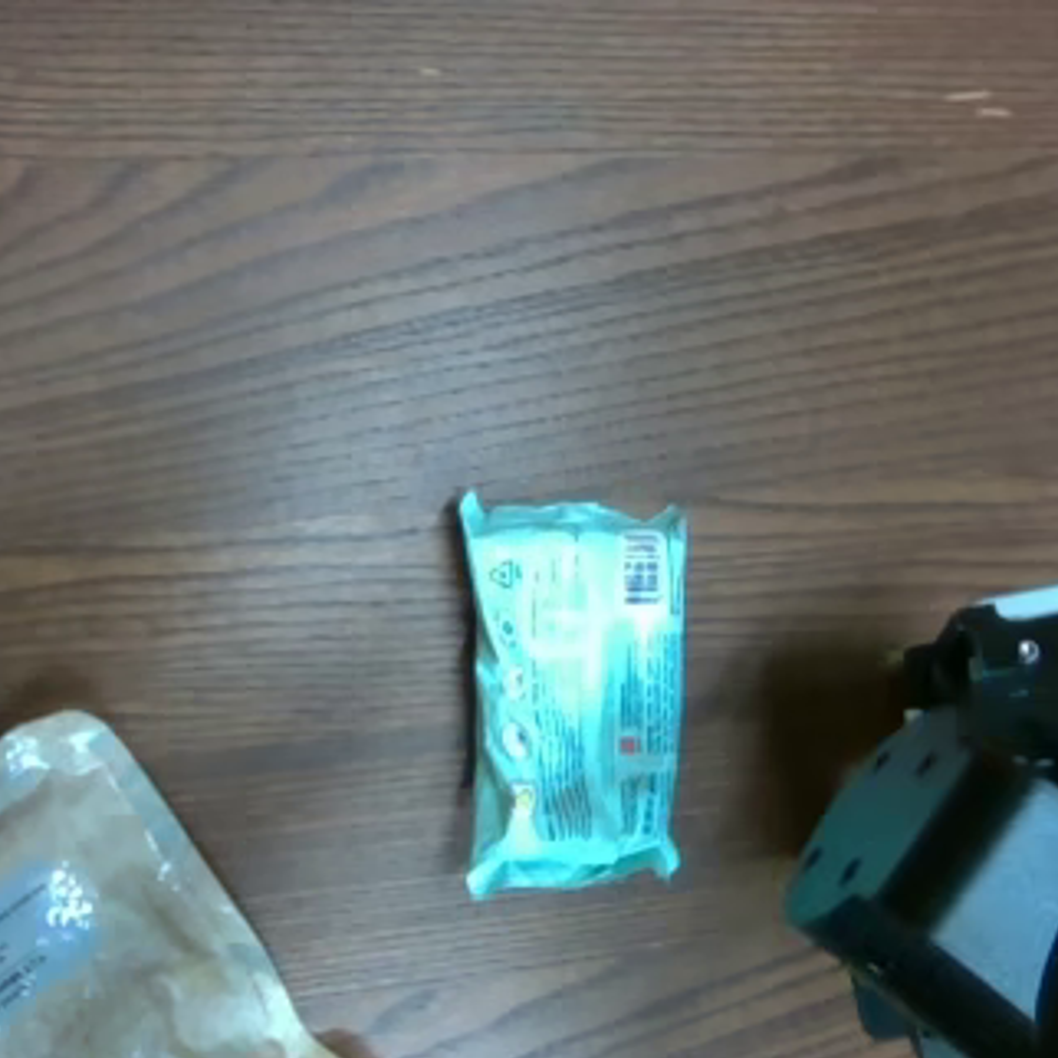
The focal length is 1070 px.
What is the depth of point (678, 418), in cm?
38.1
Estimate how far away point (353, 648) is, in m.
0.36
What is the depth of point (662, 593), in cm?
35.5
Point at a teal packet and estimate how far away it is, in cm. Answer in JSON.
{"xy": [576, 570], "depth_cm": 34.8}
